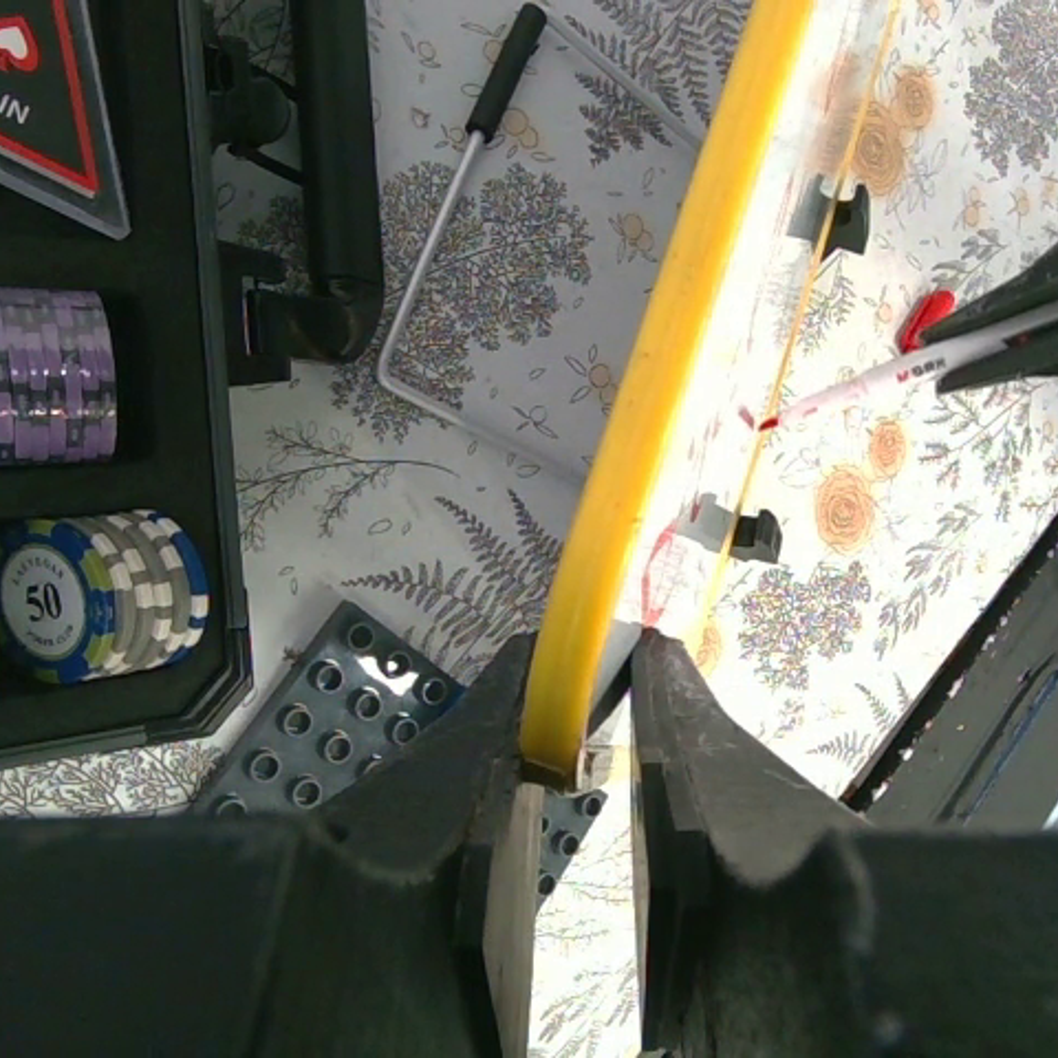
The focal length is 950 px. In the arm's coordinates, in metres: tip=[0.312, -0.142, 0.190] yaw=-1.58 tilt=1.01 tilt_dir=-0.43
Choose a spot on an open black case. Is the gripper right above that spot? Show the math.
Open black case: at (210, 333)
Spot straight below the gripper: (288, 602)
Gap right in the picture: about -0.035 m
Gap up in the picture: about 0.071 m
Picture right, in the arm's axes = (cos(yaw), sin(yaw)) = (cos(-1.58), sin(-1.58)) = (-0.009, -1.000)
Picture up, in the arm's axes = (-sin(yaw), cos(yaw)) = (1.000, -0.009)
Move = gap right * picture right + gap up * picture up = -0.035 * (-0.009, -1.000) + 0.071 * (1.000, -0.009) = (0.071, 0.034) m
Goal = tip + move = (0.312, -0.142) + (0.071, 0.034) = (0.383, -0.108) m
Length of the move = sqrt(0.071^2 + 0.034^2) = 0.079 m
Lined up (within 0.02 m)? 0.079 >= 0.02, so no
